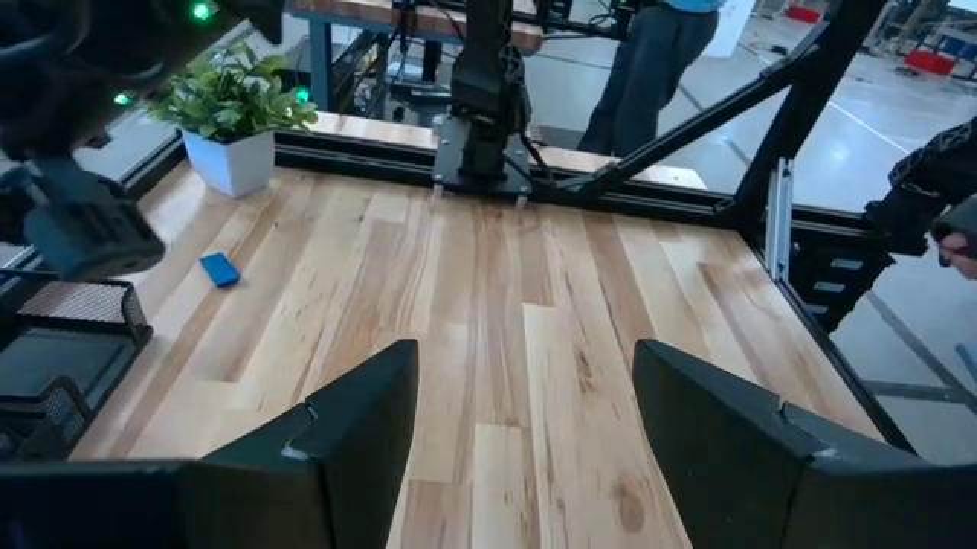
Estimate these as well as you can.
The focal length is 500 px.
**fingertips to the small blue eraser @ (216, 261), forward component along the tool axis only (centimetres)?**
About 33.4 cm

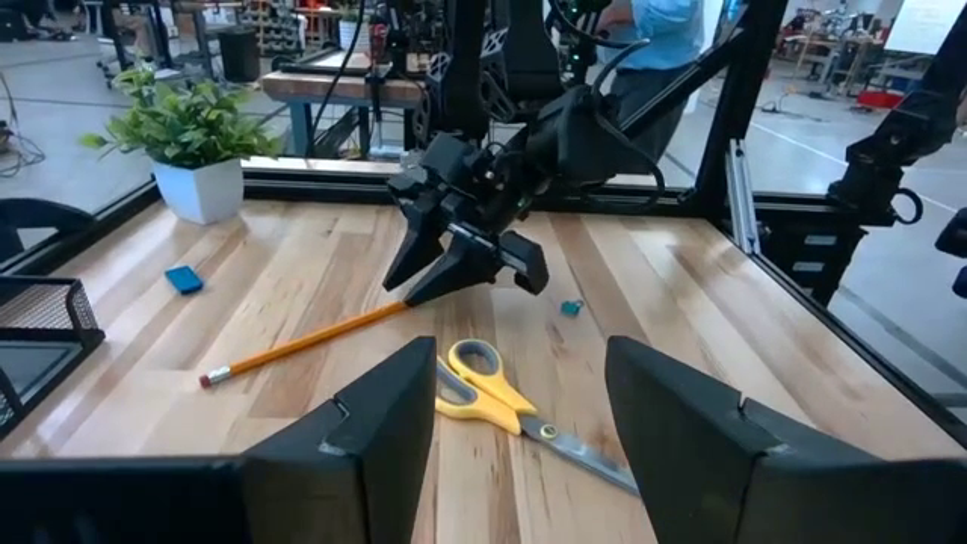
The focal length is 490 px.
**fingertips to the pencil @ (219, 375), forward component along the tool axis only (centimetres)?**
About 19.8 cm

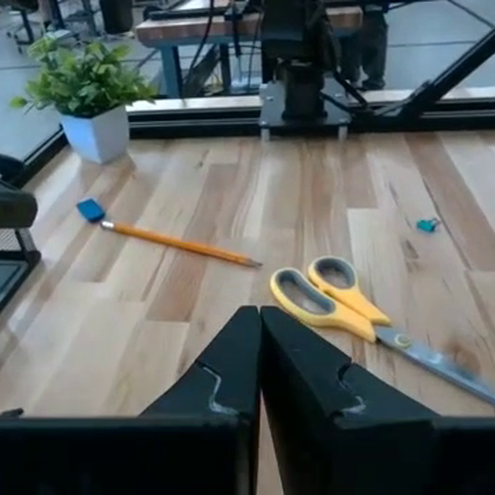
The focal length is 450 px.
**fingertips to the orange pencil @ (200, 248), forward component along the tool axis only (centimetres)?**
About 30.2 cm

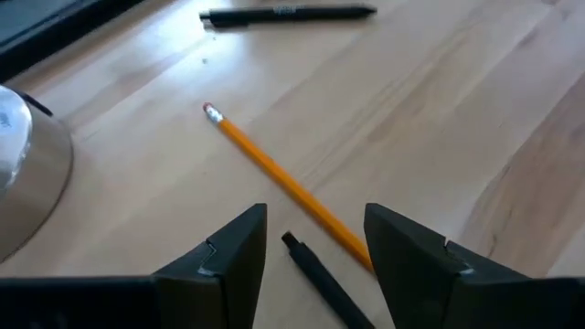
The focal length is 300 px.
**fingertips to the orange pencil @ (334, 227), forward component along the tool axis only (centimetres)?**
About 4.1 cm

